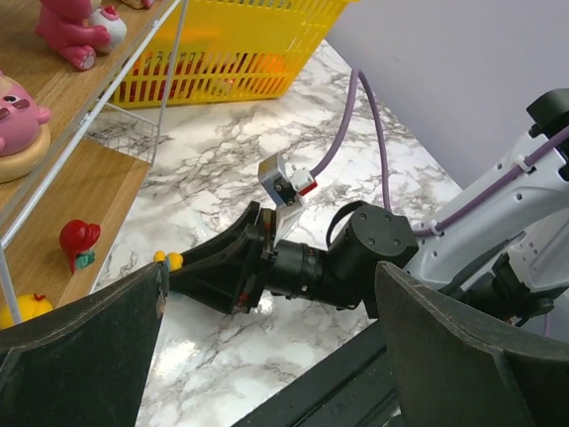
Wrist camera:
**How far off is the spot at pixel (429,213) from whoever took this picture (inches)?**
29 inches

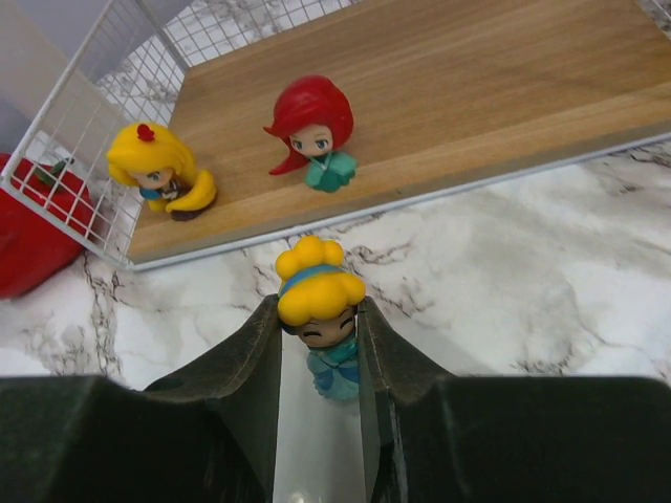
**How far off is the spot at pixel (243,134) from whoever took this picture (inches)?**
10 inches

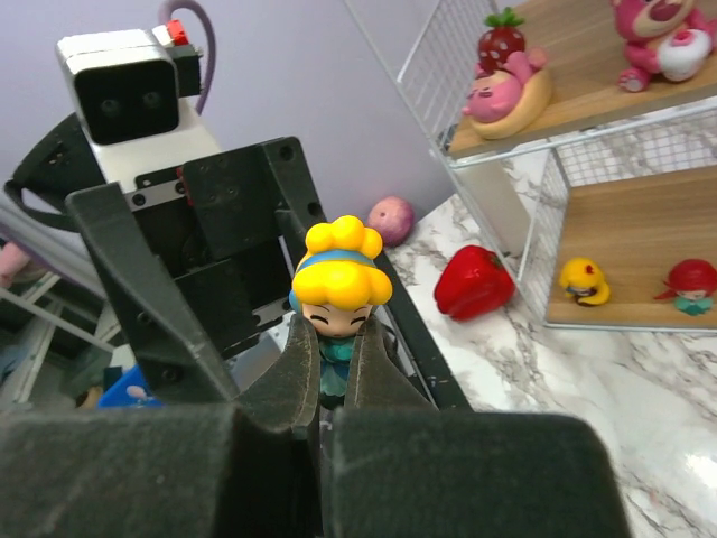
**How far off is the spot at pixel (286,73) from whoever took this picture (inches)?**
22 inches

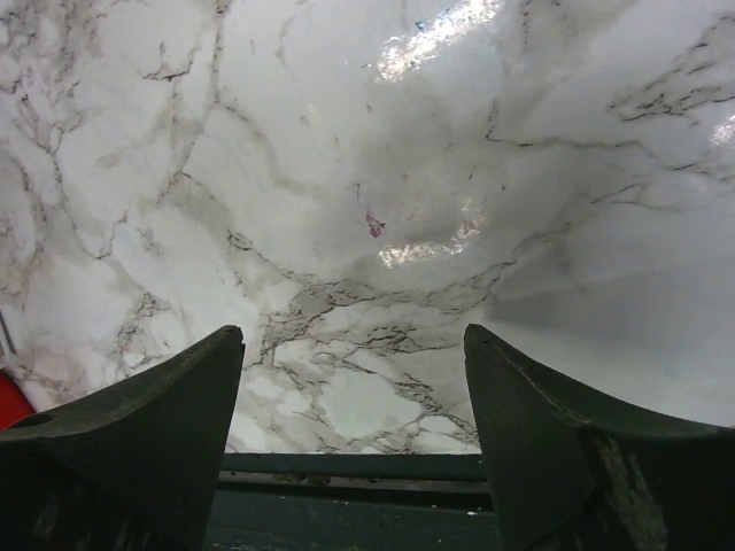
**How far off is the spot at pixel (534,441) from whoever took this picture (inches)?**
3 inches

